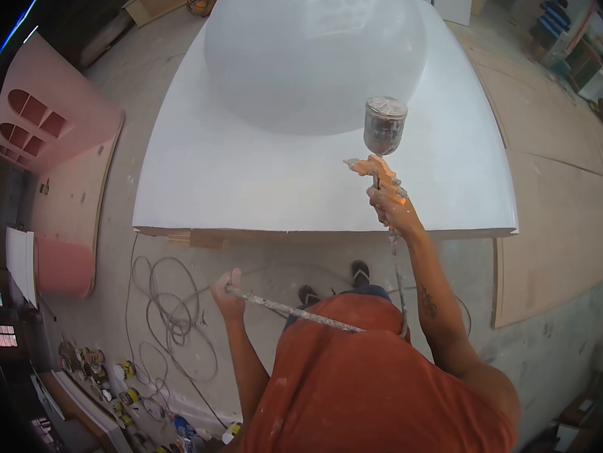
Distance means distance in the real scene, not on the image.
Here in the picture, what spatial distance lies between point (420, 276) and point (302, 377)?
29.1cm

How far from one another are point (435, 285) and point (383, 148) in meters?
0.28

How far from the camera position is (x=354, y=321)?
0.48m

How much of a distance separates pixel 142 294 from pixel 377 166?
214.5cm

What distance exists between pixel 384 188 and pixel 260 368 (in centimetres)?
46.2

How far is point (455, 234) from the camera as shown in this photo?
2.247 ft

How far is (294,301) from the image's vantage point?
145.5cm

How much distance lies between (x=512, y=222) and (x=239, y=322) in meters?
0.96

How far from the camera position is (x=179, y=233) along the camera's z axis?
84.1 cm

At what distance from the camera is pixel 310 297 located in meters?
1.40

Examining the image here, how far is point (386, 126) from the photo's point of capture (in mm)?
356

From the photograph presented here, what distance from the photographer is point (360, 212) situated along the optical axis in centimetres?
67.6

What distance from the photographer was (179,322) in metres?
1.54

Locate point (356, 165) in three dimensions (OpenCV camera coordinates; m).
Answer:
(0.108, -0.120, 0.440)

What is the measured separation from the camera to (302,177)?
66.6cm

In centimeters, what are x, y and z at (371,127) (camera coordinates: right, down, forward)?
(12.5, -17.9, 37.9)

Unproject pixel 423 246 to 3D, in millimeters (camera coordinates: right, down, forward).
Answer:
(229, 40, 395)
